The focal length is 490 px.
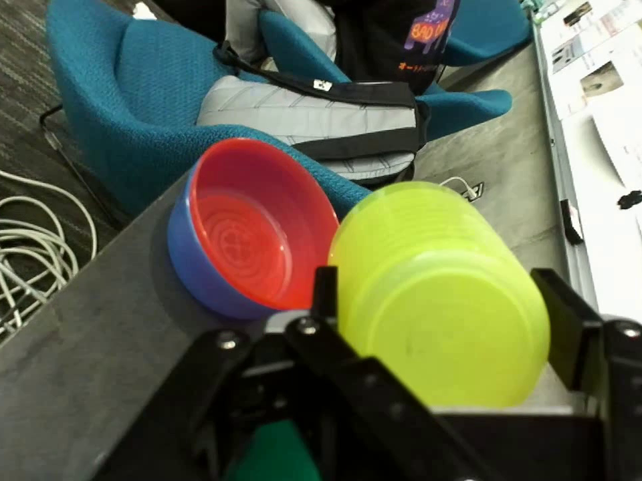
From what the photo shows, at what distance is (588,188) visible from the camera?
4.076 ft

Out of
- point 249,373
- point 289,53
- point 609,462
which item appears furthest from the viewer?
point 289,53

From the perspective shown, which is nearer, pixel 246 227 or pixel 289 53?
pixel 246 227

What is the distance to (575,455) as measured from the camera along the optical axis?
0.08 metres

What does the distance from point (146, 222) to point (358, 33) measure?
1.21 metres

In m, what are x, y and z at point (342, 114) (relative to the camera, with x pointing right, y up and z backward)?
(0.044, 0.261, -1.013)

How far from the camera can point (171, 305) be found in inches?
11.77

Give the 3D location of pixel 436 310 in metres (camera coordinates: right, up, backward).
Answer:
(0.033, -0.020, -0.138)

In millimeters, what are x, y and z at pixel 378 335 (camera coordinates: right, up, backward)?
(17, -27, -139)

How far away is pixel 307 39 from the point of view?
4.182ft

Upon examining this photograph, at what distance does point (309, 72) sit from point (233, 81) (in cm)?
26.1

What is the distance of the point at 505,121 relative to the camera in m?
2.03

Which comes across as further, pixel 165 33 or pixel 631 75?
pixel 631 75

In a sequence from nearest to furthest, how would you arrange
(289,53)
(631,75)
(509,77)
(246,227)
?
(246,227) → (289,53) → (631,75) → (509,77)

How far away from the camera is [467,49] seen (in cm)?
243.8

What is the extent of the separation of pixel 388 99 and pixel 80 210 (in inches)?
30.88

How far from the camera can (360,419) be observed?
84 mm

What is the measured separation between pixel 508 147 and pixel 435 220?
1.85m

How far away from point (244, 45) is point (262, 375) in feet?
4.94

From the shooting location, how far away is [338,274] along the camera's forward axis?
15.8 cm

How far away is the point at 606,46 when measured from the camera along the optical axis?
1799 mm

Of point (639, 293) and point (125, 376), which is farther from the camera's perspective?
point (639, 293)

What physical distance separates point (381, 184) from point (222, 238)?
2.115 ft
